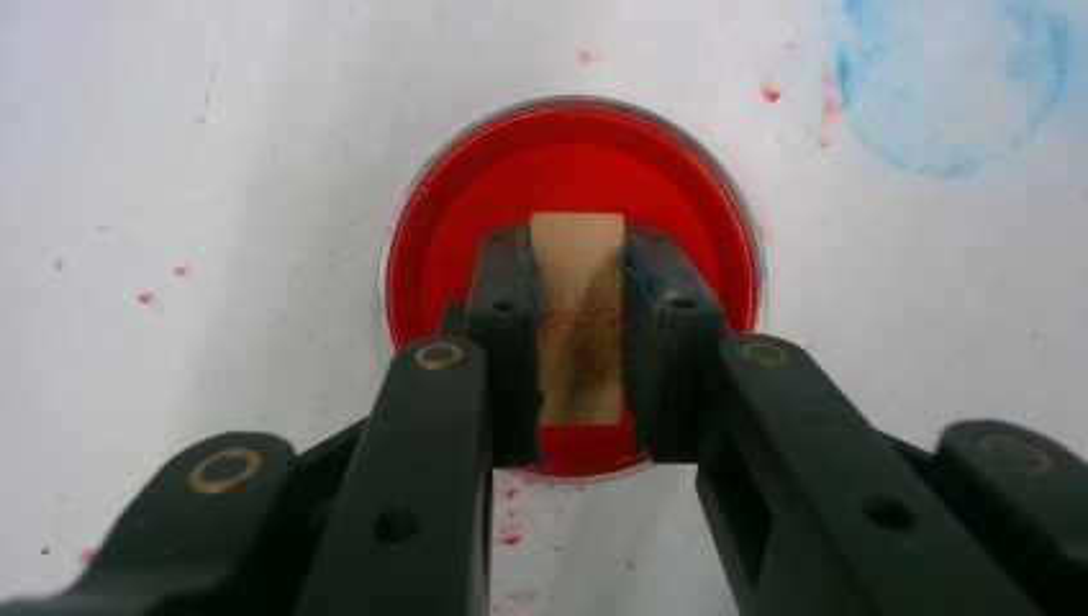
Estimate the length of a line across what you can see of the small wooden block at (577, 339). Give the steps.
True span ≈ 3.9 cm
Edge pixels: (577, 214), (577, 424)
Span in pixels = 424 − 214 = 210 px
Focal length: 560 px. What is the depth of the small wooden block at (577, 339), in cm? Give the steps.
Depth = focal length × true span / span in pixels = 560 × 3.9 / 210 = 10.4 cm
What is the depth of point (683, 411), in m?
0.085
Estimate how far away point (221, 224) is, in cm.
13.3
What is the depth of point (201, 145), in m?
0.132
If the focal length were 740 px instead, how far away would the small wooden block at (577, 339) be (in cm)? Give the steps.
Depth = focal length × true span / span in pixels = 740 × 3.9 / 210 = 13.7 cm
